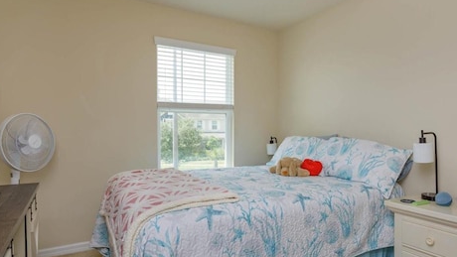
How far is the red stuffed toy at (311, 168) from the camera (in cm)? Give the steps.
Edges: (300, 166), (322, 166)
Physical size ~ 20.2 cm
Apparent size = 322 - 300 = 22 px
Focal length ~ 320 px
Depth = focal length * physical size / apparent size = 320 * 20.2 / 22 = 293.8 cm
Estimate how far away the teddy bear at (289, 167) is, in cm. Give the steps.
Edges: (269, 170), (309, 172)
Physical size ~ 36.2 cm
Apparent size = sqrt((309 - 269)**2 + (172 - 170)**2) = 40 px
Depth = focal length * physical size / apparent size = 320 * 36.2 / 40 = 289.6 cm
